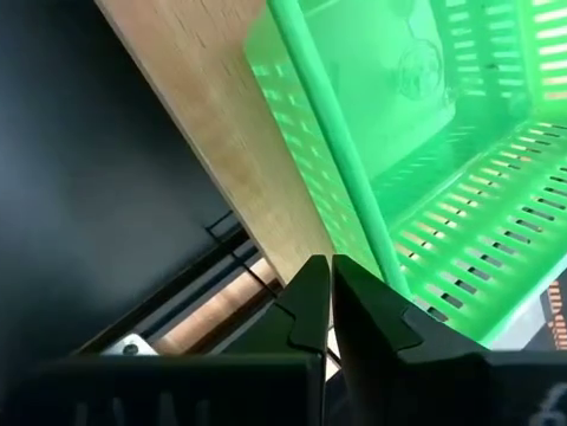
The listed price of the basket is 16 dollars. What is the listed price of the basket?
16 dollars
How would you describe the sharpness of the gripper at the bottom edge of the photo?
Slightly blurred
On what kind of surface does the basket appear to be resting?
A light wooden surface
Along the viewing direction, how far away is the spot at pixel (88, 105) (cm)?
22.6
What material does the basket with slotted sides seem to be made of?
The basket seems to be made of plastic.
